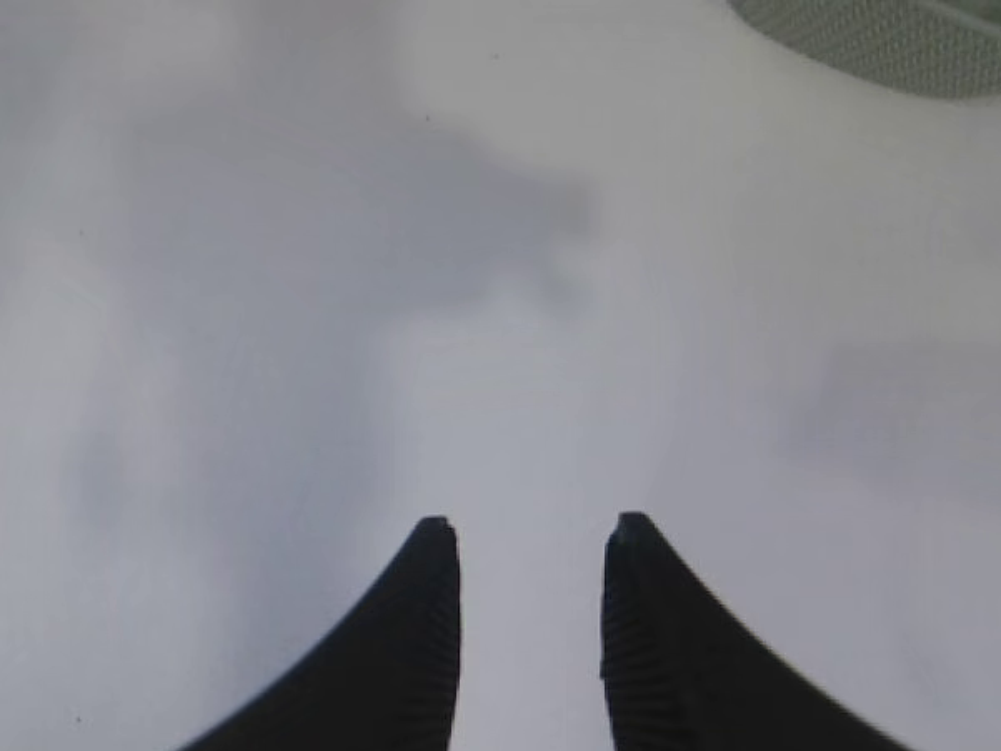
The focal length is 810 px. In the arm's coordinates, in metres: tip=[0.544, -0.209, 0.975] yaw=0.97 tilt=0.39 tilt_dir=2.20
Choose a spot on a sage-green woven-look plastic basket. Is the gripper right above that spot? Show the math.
Sage-green woven-look plastic basket: pixel (950, 49)
Spot straight below the gripper: (451, 408)
Offset right in the picture ≈ 0.168 m
Offset up in the picture ≈ 0.123 m
Picture right, in the arm's axes = (cos(yaw), sin(yaw)) = (cos(0.97), sin(0.97)) = (0.565, 0.825)
Picture up, in the arm's axes = (-sin(yaw), cos(yaw)) = (-0.825, 0.565)
Move = offset right · picture right + offset up · picture up = 0.168 · (0.565, 0.825) + 0.123 · (-0.825, 0.565) = (-0.007, 0.208) m
Goal = tip + move = (0.544, -0.209) + (-0.007, 0.208) = (0.537, -0.001) m
Length of the move = √((-0.007)² + 0.208²) = 0.208 m
Lined up (within 0.02 m)? 0.208 ≥ 0.02, so no
